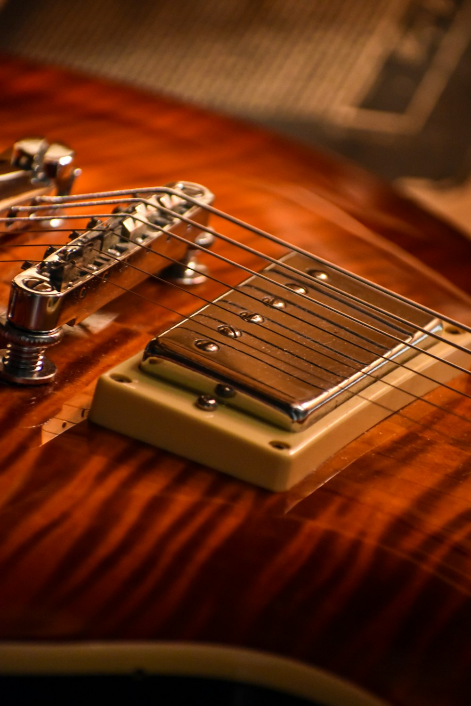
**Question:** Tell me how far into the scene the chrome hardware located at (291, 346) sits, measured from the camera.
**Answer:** 0.298 m.

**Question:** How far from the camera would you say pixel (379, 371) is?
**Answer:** Close to 0.299 m.

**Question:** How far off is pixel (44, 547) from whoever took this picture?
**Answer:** That's 0.256 m.

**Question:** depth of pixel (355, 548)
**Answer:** About 0.267 m from the camera.

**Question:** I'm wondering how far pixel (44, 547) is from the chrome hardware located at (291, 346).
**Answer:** Roughly 0.075 m.

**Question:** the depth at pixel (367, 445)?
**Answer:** That's 0.292 m.

